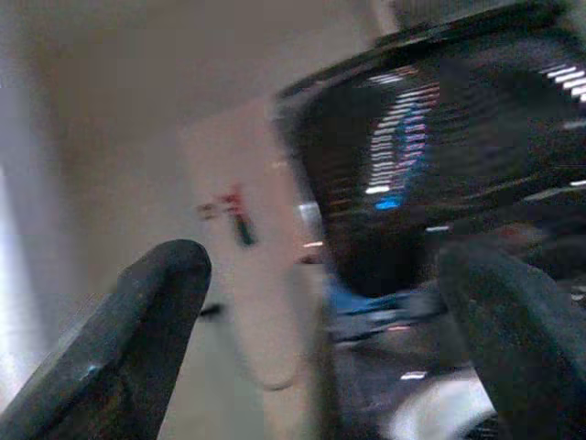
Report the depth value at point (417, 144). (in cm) 52.4 cm
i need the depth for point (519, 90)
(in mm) 510 mm
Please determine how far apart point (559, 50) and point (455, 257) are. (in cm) 61.1 cm
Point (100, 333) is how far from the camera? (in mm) 62 mm
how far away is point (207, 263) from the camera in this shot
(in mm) 100 mm
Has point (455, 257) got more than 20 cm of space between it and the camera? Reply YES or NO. NO
